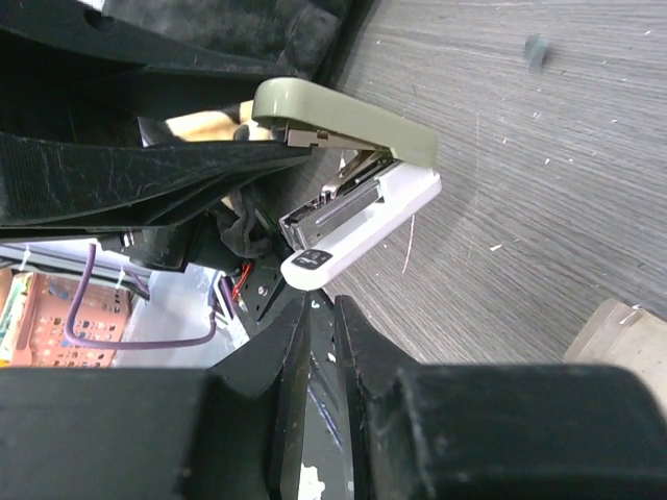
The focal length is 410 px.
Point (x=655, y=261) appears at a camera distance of 0.186 m.
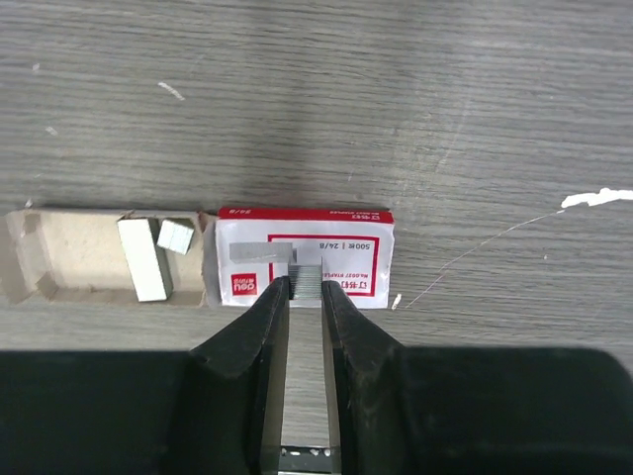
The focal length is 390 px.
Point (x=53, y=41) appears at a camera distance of 0.132 m.
